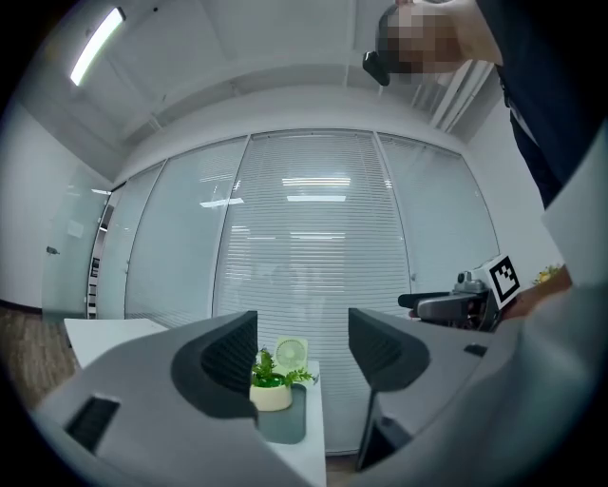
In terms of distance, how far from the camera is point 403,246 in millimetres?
661

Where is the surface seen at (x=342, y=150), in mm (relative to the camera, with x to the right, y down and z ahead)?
(267, -660, 880)

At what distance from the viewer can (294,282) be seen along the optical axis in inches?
26.94

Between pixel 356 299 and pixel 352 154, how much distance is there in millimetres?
917

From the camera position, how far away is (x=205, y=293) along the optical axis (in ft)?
2.241

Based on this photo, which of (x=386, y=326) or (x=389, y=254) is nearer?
(x=386, y=326)

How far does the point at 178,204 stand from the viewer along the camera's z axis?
876 mm

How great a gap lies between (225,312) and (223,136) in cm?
143.9

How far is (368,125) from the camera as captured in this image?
0.935 meters

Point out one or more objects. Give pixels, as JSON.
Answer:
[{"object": "tray", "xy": [284, 426]}]

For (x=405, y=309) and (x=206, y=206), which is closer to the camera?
(x=405, y=309)

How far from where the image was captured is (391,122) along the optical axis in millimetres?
946

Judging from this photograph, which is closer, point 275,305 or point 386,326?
point 386,326

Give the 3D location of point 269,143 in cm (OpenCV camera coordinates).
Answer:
(-27.5, -79.5, 96.3)

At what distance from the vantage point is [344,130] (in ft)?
3.043

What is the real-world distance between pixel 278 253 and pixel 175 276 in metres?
0.720

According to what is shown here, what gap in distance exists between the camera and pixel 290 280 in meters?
0.690

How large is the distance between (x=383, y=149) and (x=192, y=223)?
4.728 feet
